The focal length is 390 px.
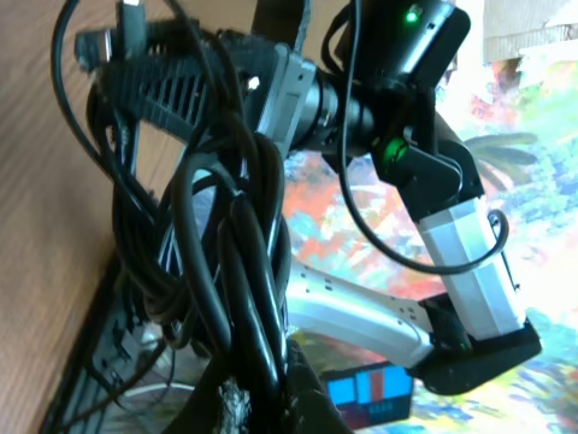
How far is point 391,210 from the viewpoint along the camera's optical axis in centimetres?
109.2

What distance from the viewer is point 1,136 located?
0.29 meters

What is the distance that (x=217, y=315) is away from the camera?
0.08 m

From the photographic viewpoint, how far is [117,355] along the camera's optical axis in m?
0.37

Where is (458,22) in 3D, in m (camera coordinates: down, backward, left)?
(-0.129, -0.264, -0.112)

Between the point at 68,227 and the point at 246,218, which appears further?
the point at 68,227

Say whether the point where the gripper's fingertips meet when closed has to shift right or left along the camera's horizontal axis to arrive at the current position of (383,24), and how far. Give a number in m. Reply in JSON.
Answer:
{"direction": "right", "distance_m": 0.068}

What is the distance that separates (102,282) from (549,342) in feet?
5.60

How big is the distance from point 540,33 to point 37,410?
98.0cm

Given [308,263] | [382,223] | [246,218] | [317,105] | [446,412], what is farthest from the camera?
[446,412]

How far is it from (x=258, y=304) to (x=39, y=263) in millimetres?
306

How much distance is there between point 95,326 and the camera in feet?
1.17

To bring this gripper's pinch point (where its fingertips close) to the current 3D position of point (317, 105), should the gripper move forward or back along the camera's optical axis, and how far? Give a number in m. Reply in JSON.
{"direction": "forward", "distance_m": 0.159}

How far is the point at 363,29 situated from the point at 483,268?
23.8cm

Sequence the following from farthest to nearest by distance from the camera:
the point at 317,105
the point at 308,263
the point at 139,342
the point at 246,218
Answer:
the point at 308,263 → the point at 139,342 → the point at 317,105 → the point at 246,218

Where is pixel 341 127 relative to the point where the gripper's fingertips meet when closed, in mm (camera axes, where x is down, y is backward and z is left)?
(-96, -180, -42)

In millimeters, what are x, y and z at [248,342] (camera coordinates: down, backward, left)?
(25, -76, 8)

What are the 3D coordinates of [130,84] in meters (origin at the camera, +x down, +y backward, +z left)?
(-0.059, -0.171, 0.071)

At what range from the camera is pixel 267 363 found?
0.248ft

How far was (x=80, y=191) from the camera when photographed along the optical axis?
1.244 feet

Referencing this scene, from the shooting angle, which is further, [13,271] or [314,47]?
[314,47]

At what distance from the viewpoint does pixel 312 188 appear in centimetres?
106.0

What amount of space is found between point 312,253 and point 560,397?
59.71 inches

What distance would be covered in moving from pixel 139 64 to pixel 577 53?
94.2 cm

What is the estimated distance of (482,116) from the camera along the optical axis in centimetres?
90.7

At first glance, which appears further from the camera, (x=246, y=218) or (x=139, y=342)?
(x=139, y=342)

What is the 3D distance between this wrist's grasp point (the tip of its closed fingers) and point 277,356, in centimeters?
1.9
